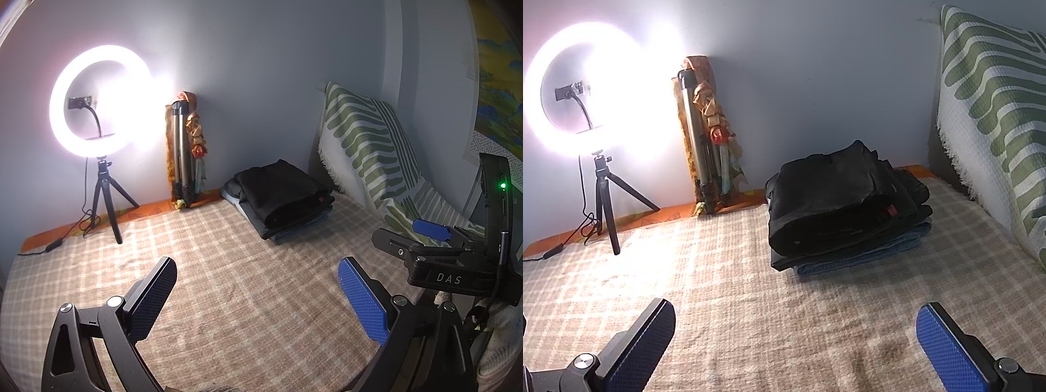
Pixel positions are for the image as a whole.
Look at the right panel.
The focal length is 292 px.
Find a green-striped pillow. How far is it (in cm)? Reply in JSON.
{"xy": [1027, 152], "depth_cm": 37.5}
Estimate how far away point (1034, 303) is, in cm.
28.3
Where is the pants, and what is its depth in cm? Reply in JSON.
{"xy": [838, 199], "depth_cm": 38.0}
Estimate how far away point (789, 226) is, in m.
0.368
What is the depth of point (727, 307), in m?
0.371
